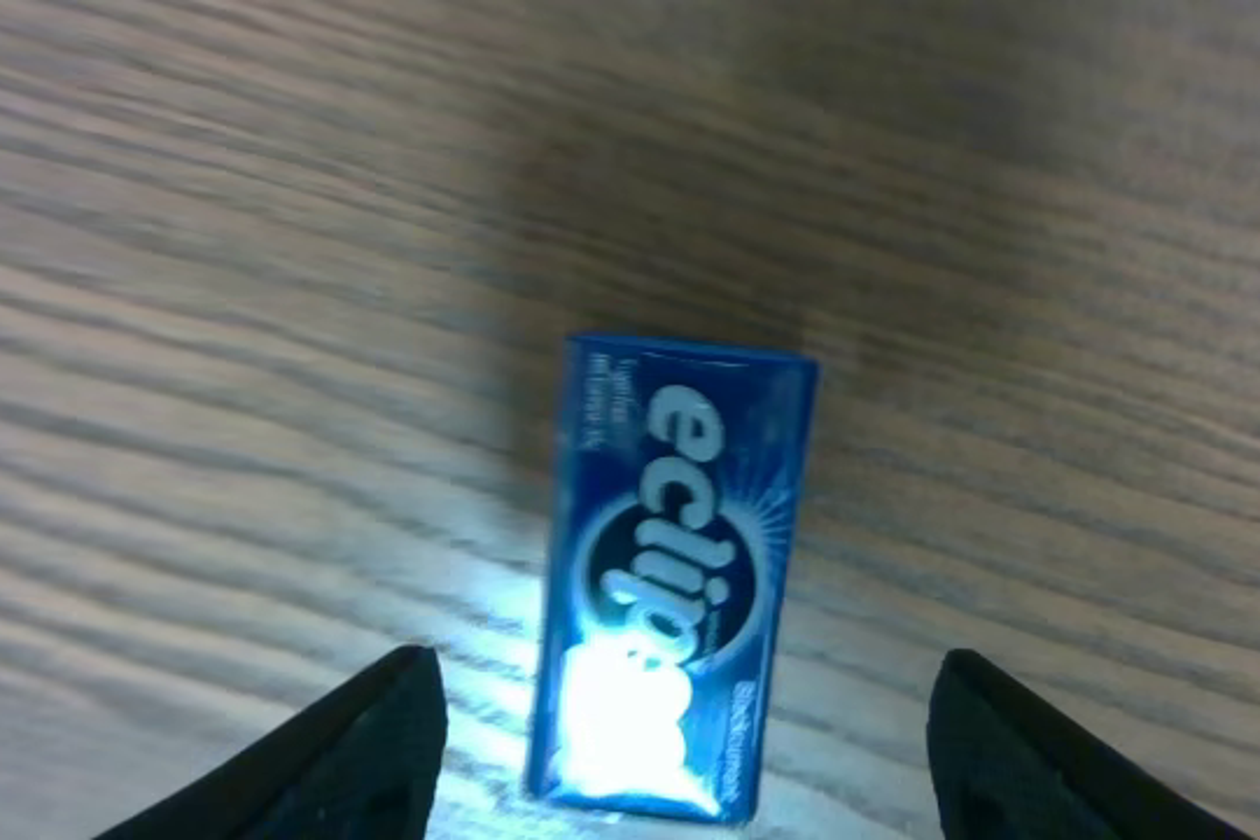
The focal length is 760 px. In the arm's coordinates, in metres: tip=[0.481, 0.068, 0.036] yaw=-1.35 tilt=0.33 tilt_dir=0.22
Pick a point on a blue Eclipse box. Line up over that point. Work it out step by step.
Blue Eclipse box: pixel (682, 430)
Where the gripper would land: (675, 624)
Offset right in the picture ~ 0.001 m
Offset up in the picture ~ 0.029 m
Picture right, in the arm's axes = (cos(yaw), sin(yaw)) = (cos(-1.35), sin(-1.35)) = (0.219, -0.976)
Picture up, in the arm's axes = (-sin(yaw), cos(yaw)) = (0.976, 0.219)
Move = offset right * picture right + offset up * picture up = 0.001 * (0.219, -0.976) + 0.029 * (0.976, 0.219) = (0.029, 0.005) m
Target = tip + move = (0.481, 0.068) + (0.029, 0.005) = (0.510, 0.073) m
Length of the move = sqrt(0.029**2 + 0.005**2) = 0.029 m
Lined up to begin with (within 0.02 m)? 0.029 >= 0.02, so no
